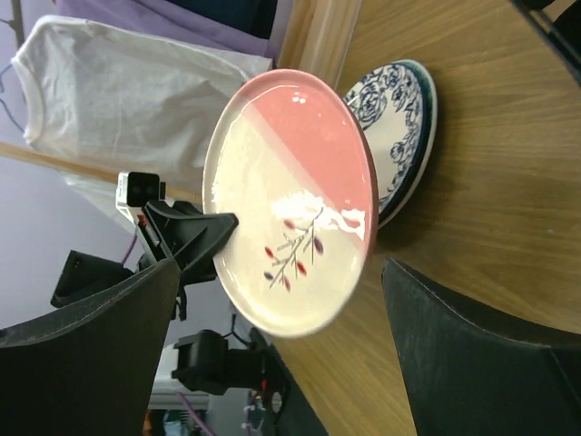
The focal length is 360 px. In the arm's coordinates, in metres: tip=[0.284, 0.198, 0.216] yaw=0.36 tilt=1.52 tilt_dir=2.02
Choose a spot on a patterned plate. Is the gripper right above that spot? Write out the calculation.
Patterned plate: at (392, 102)
Spot straight below the gripper: (563, 330)
Offset right in the image ≈ -0.055 m
Offset up in the image ≈ 0.273 m
Image right, in the arm's axes = (cos(yaw), sin(yaw)) = (cos(0.36), sin(0.36)) = (0.936, 0.352)
Image up, in the arm's axes = (-sin(yaw), cos(yaw)) = (-0.352, 0.936)
Move = offset right × image right + offset up × image up = -0.055 × (0.936, 0.352) + 0.273 × (-0.352, 0.936) = (-0.148, 0.236) m
New position = tip + move = (0.284, 0.198) + (-0.148, 0.236) = (0.136, 0.434) m
Distance to move = √((-0.148)² + 0.236²) = 0.279 m
Lined up (within 0.02 m)? 0.279 ≥ 0.02, so no
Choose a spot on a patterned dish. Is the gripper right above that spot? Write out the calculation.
Patterned dish: at (289, 165)
Spot straight below the gripper: (563, 330)
Offset right in the image ≈ -0.060 m
Offset up in the image ≈ 0.122 m
Image right, in the arm's axes = (cos(yaw), sin(yaw)) = (cos(0.36), sin(0.36)) = (0.936, 0.352)
Image up, in the arm's axes = (-sin(yaw), cos(yaw)) = (-0.352, 0.936)
Move = offset right × image right + offset up × image up = -0.060 × (0.936, 0.352) + 0.122 × (-0.352, 0.936) = (-0.099, 0.093) m
New position = tip + move = (0.284, 0.198) + (-0.099, 0.093) = (0.185, 0.291) m
Distance to move = √((-0.099)² + 0.093²) = 0.136 m
Lined up (within 0.02 m)? 0.136 ≥ 0.02, so no
